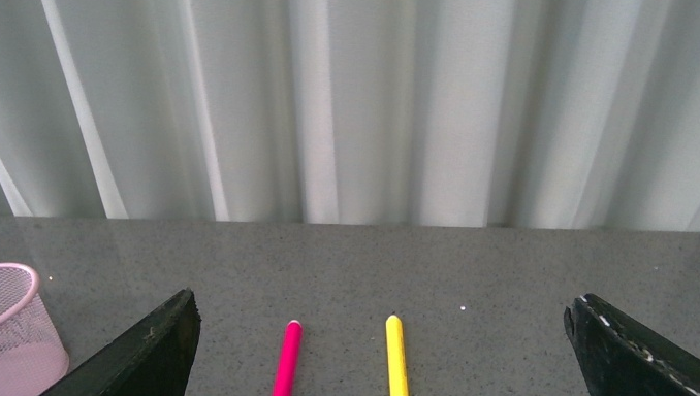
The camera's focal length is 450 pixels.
The distance of the spot at pixel (186, 193) from the magenta-pink marker pen at (282, 374) is about three hundred eighty-eight millimetres.
The estimated distance from the spot at pixel (379, 207) to the spot at pixel (459, 30) is two hundred sixty-six millimetres.
The z-distance from the camera to the magenta-pink marker pen at (282, 374) is three hundred ninety-seven millimetres.
The distance from the camera to the spot at pixel (378, 351) is four hundred thirty-five millimetres.
Relative to the camera, the spot at pixel (186, 193) is deeper than the spot at pixel (102, 112) by one hundred eleven millimetres.
Along the camera's viewing axis, the spot at pixel (559, 277) is five hundred thirty-five millimetres out.
